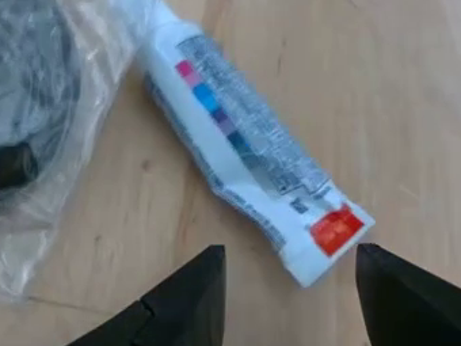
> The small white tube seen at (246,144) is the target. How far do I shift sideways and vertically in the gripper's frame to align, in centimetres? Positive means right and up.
-1.1, 2.4
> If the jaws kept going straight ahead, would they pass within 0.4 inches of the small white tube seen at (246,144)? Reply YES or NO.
NO
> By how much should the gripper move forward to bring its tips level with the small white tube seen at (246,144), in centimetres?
2.3
